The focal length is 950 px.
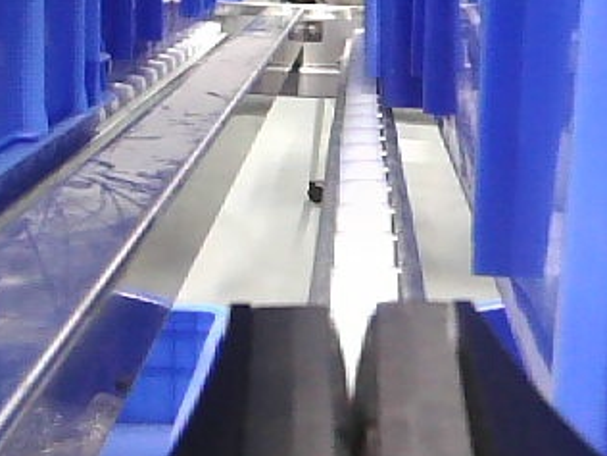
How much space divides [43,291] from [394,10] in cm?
35.2

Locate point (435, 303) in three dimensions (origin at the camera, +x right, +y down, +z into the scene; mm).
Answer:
(15, 9, 111)

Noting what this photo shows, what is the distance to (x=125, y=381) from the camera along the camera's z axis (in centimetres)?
30.1

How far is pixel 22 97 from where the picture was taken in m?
0.433

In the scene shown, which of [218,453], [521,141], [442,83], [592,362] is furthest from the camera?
[442,83]

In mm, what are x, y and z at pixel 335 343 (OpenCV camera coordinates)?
(3, 12, 105)

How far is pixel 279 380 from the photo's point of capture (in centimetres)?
9.7

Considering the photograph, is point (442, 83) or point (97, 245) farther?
point (442, 83)

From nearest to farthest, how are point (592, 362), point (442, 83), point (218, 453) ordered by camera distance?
point (218, 453)
point (592, 362)
point (442, 83)

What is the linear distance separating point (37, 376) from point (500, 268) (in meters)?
0.141

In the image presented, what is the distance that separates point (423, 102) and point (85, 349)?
0.983 feet

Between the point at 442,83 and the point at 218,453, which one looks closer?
the point at 218,453

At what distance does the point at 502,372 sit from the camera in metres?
0.099

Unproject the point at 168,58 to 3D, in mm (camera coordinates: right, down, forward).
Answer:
(-105, -130, 730)

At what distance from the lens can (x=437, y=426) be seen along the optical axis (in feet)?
0.304

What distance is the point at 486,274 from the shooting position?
31.2 cm

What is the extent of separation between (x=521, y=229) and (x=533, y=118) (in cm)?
3.5

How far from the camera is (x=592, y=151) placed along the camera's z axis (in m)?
0.170

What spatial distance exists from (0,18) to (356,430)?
1.132 feet

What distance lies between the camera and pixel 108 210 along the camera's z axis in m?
0.313

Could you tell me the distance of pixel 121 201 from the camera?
0.321 meters
